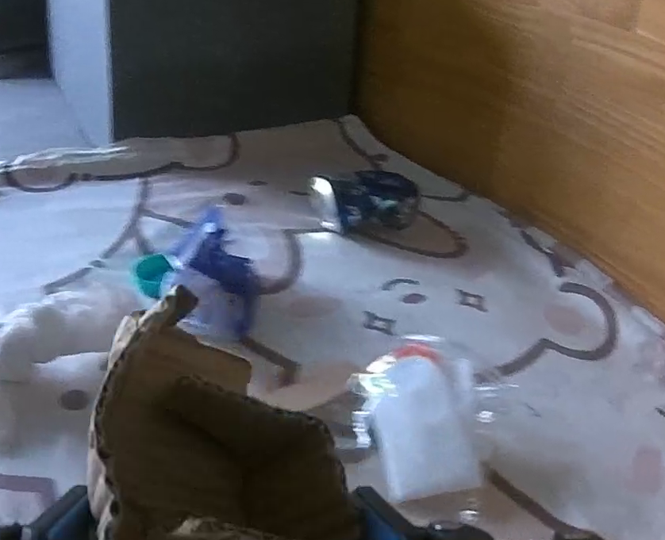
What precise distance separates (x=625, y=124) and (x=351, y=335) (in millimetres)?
342

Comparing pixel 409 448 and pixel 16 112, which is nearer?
pixel 409 448

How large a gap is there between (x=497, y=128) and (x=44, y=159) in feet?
1.770

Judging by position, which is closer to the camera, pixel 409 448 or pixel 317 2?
pixel 409 448

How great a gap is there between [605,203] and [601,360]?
0.563ft

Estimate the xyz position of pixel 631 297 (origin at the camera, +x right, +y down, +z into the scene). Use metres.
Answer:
(0.301, 0.018, 0.540)

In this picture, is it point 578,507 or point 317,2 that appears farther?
point 317,2

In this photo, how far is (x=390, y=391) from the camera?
367mm

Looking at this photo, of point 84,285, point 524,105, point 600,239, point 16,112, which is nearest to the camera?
point 84,285

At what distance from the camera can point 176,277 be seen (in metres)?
0.413

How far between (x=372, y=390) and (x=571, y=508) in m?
0.154

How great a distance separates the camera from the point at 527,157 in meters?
0.634

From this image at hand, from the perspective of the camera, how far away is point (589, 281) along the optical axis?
562 mm

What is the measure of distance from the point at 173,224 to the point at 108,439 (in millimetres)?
506

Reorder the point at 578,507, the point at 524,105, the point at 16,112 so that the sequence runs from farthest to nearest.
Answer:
the point at 16,112
the point at 524,105
the point at 578,507

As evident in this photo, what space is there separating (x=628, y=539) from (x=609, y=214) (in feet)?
1.114

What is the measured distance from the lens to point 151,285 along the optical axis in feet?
1.534

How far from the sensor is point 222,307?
415 millimetres

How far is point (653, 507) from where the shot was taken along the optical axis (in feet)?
1.111

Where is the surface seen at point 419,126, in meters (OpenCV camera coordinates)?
(0.119, -0.193, 0.773)

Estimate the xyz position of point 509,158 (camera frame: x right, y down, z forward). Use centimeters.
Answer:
(20.6, -13.1, 65.7)

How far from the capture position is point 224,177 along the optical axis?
0.697 metres

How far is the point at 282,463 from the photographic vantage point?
0.406 ft
